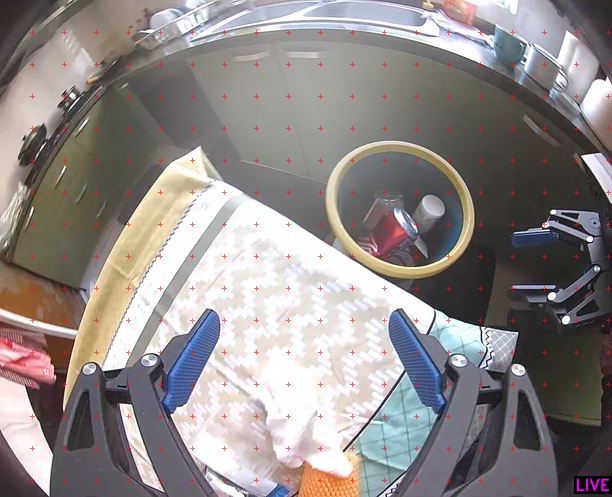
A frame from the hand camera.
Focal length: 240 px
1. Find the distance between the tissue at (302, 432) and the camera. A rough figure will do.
187 millimeters
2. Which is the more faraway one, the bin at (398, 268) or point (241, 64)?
point (241, 64)
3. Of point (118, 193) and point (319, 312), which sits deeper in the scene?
point (118, 193)
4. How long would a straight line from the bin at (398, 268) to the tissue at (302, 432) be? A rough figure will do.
224 millimeters
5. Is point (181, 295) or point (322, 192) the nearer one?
point (181, 295)
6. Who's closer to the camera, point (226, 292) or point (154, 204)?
point (226, 292)
